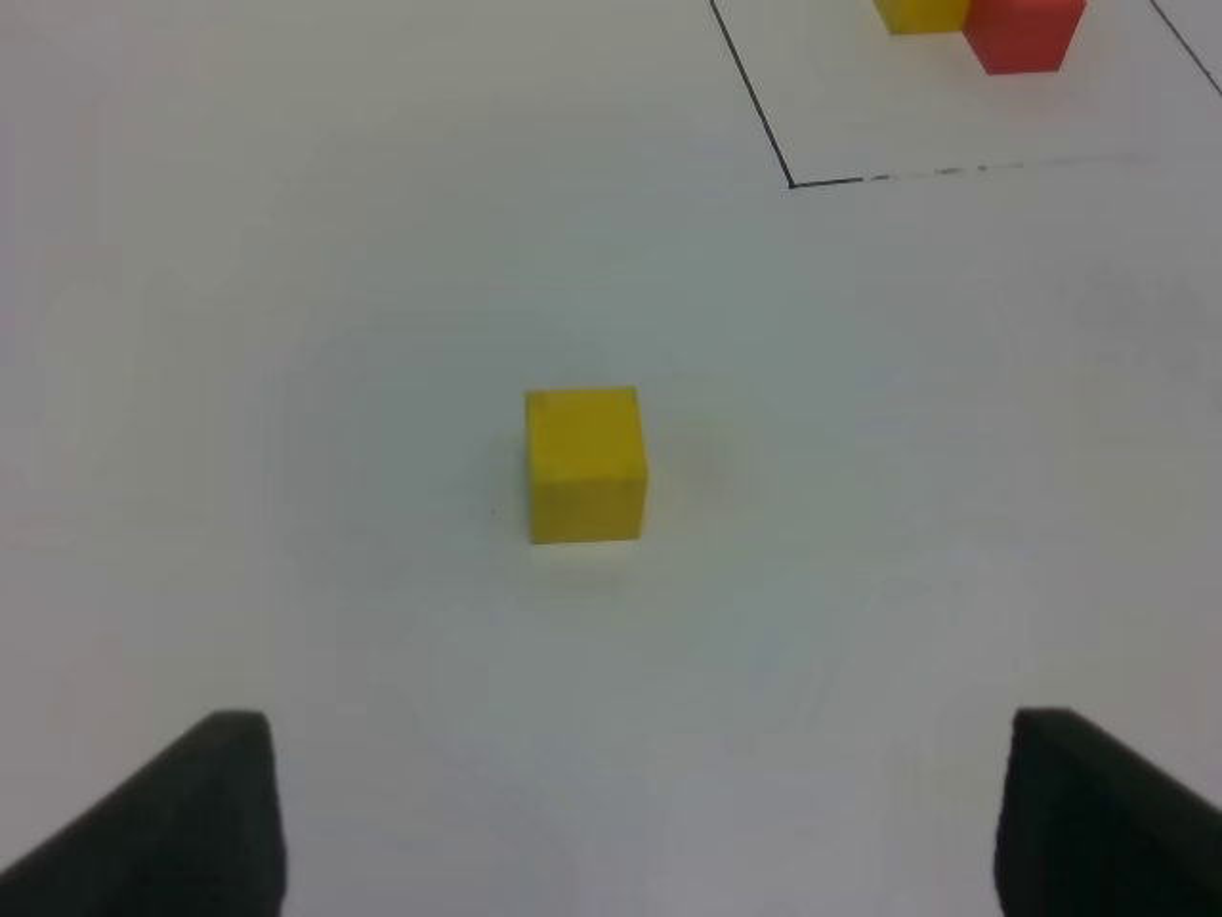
Prompt: How far off is the yellow block from whoever took this picture? A rough figure will do. Write numbers in words.
Response: thirty-eight centimetres

Prompt: Looking at the yellow block, how wide is it? A rough figure will do. Write numbers in words.
Response: four centimetres

Prompt: how far away is the template from the camera in this shot
A rough figure will do. Write numbers in words.
Response: fifty-eight centimetres

Prompt: Straight-line distance, the yellow block located at column 587, row 467 to the template located at column 917, row 115? A rough figure will do. Write numbers in words.
Response: thirty centimetres

